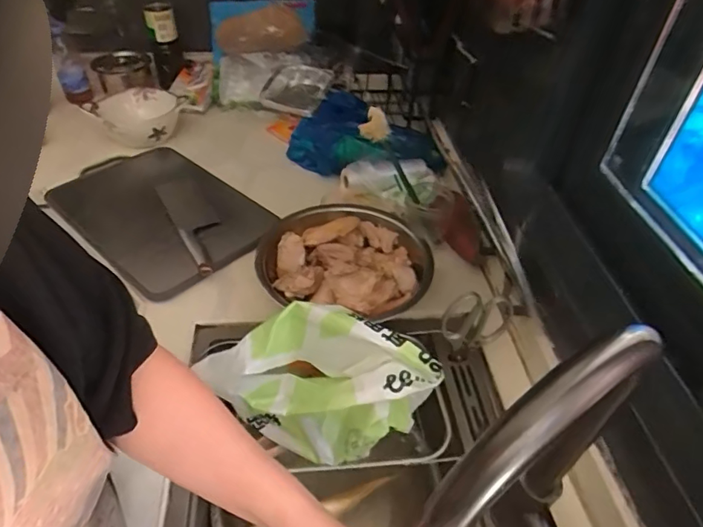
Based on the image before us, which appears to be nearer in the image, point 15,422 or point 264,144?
point 15,422

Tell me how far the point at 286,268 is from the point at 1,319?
52.2cm

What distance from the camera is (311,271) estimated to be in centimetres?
71.9

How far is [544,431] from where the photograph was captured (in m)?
0.265

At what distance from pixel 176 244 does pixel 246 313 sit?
0.235 metres

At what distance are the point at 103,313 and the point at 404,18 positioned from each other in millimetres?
931

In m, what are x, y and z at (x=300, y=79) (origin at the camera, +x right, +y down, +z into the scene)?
(-0.133, -0.472, 1.229)

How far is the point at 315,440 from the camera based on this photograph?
24.23 inches

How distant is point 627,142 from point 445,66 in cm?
39.3

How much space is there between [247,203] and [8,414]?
742 millimetres

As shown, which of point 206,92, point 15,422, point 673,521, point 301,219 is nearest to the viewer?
point 15,422

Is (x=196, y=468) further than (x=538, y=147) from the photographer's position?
No

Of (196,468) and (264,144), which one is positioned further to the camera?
(264,144)

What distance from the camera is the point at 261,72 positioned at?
3.904 ft

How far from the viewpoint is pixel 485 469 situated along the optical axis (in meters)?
0.273

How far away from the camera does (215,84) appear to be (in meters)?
1.224

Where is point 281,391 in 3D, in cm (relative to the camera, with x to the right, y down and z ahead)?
(-9.2, 16.6, 62.3)

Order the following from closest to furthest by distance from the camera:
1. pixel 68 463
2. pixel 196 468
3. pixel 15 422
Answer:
pixel 15 422 < pixel 68 463 < pixel 196 468

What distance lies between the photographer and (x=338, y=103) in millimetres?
1045

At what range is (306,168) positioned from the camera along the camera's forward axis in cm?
107.3

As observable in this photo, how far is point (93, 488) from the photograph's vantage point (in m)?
0.345

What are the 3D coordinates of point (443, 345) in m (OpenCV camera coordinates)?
(0.144, 0.129, 0.766)

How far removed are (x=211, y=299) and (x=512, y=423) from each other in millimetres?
613
